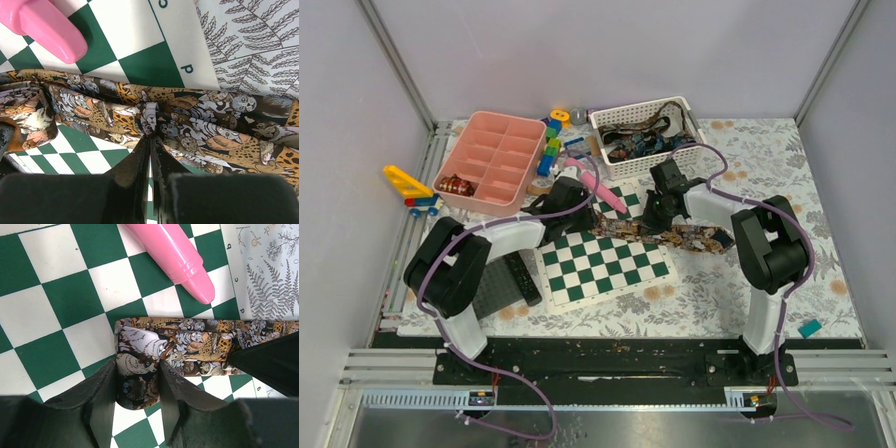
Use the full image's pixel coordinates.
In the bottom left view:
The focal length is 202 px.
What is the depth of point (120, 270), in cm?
17.2
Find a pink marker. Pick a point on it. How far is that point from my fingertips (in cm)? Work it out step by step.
Where the fingertips would meet: at (138, 363), depth ~ 14.9 cm
Pink marker: at (176, 252), depth ~ 15.8 cm
Ahead = object depth - fingertip depth = 15.8 - 14.9 = 0.9 cm
Right of the fingertips ~ 3.0 cm
Down from the fingertips ~ -8.7 cm
Distance = sqrt(ahead**2 + right**2 + down**2) = sqrt(0.9**2 + 3.0**2 + (-8.7)**2) = 9.2 cm
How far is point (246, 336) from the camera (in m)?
0.222
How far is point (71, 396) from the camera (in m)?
0.077
